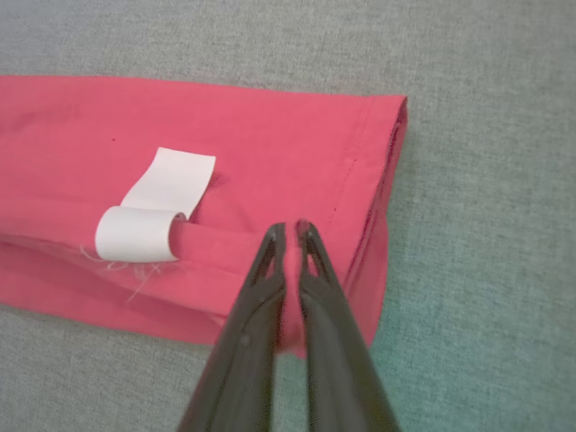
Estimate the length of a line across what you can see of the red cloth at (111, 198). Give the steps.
Real size ≈ 12.9 cm
Edge pixels: (103, 326), (120, 78)
Size in the image = √((120 − 103)² + (326 − 78)²) = 249 px
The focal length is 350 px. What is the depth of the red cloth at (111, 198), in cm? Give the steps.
Distance = focal length × real size ÷ size in the image = 350 × 12.9 ÷ 249 = 18.1 cm
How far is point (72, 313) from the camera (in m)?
0.17
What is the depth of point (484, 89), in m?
0.15
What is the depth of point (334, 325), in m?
0.07
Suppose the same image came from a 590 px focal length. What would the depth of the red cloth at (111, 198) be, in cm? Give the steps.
Distance = focal length × real size ÷ size in the image = 590 × 12.9 ÷ 249 = 30.6 cm
